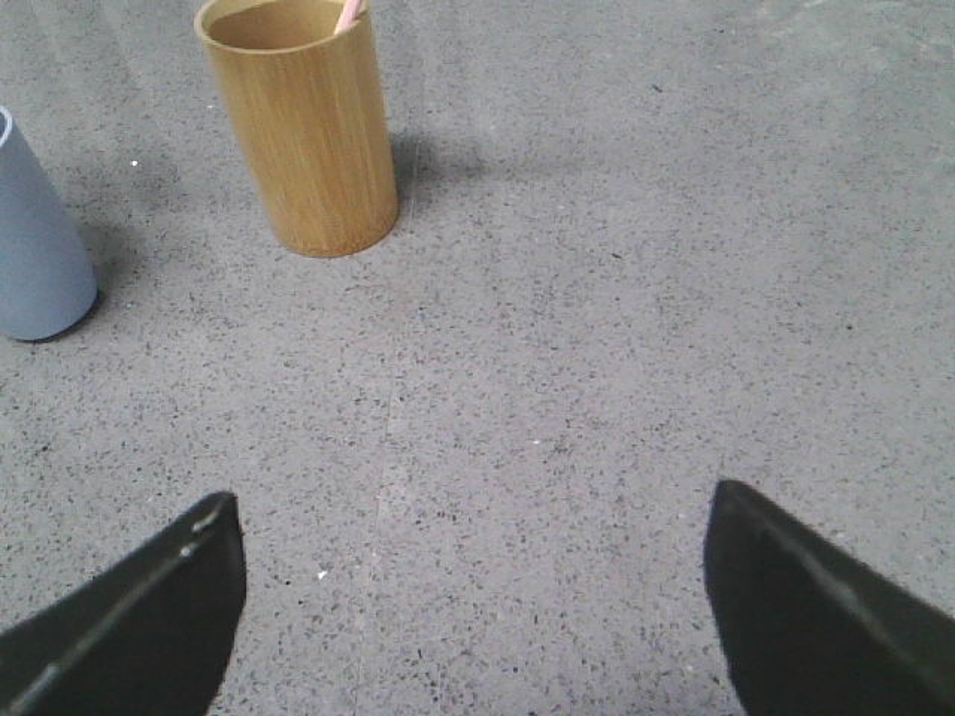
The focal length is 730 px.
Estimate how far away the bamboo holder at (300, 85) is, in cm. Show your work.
Actual size ≈ 7.6 cm
Edges: (236, 133), (383, 110)
Size in pixels = √((383 − 236)² + (133 − 110)²) = 149 px
Distance from the camera = focal length × actual size ÷ size in pixels = 730 × 7.6 ÷ 149 = 37.2 cm
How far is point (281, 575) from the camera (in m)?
0.312
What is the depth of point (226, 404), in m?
0.370
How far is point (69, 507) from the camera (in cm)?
33.7
